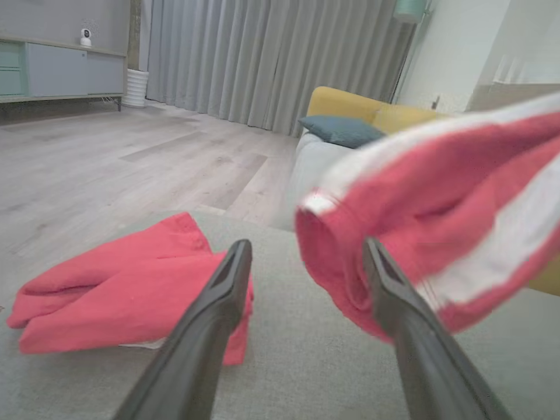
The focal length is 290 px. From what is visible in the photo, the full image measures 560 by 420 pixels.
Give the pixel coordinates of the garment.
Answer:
(456,205)

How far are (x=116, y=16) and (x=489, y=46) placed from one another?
10.871 feet

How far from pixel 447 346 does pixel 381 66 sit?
13.001ft

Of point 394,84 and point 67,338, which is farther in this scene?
point 394,84

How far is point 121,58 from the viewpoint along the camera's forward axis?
2.63 m

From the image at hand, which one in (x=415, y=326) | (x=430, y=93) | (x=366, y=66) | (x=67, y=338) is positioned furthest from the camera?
(x=366, y=66)

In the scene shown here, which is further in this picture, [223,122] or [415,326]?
[223,122]

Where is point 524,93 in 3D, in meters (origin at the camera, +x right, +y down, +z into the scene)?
(1.139, -0.552, 1.220)

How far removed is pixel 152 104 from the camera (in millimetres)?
3643

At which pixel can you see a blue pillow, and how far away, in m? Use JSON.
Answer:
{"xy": [340, 129], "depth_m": 1.729}

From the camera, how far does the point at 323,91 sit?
282.3cm

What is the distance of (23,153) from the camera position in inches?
58.79

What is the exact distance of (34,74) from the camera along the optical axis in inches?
73.42

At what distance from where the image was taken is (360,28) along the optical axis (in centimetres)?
329.5

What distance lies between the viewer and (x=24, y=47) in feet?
5.76

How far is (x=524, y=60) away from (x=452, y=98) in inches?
17.36

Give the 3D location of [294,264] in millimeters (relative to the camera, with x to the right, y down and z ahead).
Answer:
(22, 77, 399)

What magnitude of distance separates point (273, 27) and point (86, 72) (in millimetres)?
2094

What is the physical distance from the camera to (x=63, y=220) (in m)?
1.04
